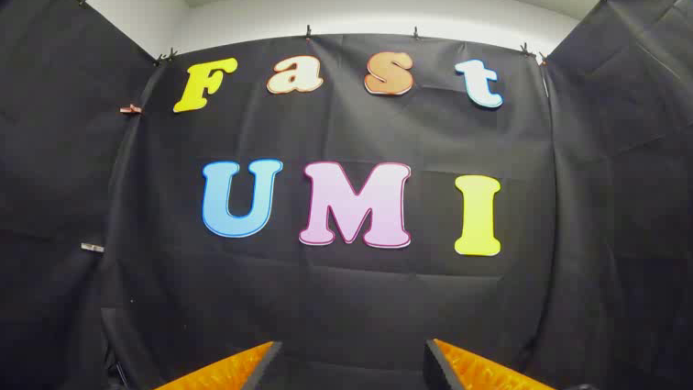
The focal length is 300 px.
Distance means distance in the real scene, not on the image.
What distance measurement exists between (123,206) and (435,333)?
1.40 meters

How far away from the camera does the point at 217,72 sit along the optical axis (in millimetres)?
1357

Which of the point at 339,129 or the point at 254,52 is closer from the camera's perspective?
the point at 339,129

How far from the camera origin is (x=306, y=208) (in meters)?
1.00

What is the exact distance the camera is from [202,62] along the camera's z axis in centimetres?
141.0

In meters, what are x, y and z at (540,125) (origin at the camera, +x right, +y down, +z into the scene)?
(0.844, -0.374, 1.098)

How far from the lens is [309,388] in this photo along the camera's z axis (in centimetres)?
81.2

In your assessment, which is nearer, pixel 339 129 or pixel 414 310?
pixel 414 310

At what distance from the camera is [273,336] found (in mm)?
883

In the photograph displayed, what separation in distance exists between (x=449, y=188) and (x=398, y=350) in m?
0.64

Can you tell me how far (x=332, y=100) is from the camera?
120.7 centimetres

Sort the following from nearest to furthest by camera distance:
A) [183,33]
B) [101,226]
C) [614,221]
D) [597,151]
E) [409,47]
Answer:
[614,221]
[597,151]
[101,226]
[409,47]
[183,33]

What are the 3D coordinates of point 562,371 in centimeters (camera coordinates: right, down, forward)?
(74.2, 67.5, 65.2)

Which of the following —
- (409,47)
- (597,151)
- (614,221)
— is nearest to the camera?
(614,221)

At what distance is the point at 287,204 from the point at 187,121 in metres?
0.72

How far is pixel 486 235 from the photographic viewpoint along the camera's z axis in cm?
91.9

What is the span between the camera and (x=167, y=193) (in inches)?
43.00

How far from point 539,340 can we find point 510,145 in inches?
34.31

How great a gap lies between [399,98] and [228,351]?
1.31 metres

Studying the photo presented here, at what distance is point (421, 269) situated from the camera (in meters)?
0.90

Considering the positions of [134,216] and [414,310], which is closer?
[414,310]

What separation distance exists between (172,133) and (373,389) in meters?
1.46

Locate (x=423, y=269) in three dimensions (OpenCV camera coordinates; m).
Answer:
(0.243, 0.265, 0.894)
